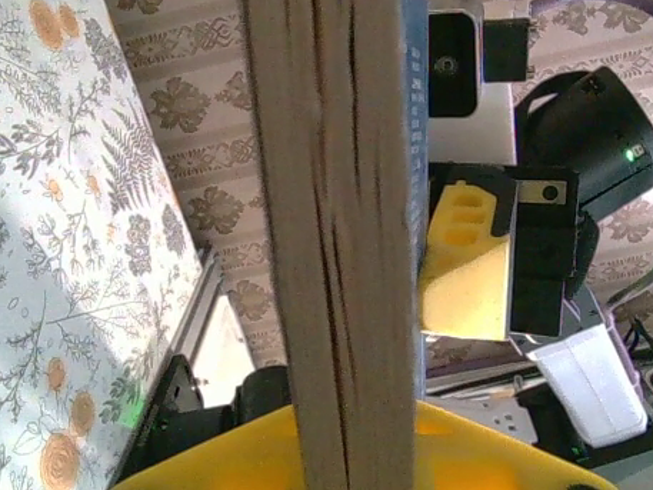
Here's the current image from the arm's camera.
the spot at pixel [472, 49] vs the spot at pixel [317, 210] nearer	the spot at pixel [317, 210]
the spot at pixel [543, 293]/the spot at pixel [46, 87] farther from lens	the spot at pixel [46, 87]
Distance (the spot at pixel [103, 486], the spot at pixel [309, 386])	41 cm
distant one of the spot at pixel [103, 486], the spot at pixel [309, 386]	the spot at pixel [103, 486]
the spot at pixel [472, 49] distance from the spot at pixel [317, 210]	17 cm
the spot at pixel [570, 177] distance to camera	21 cm
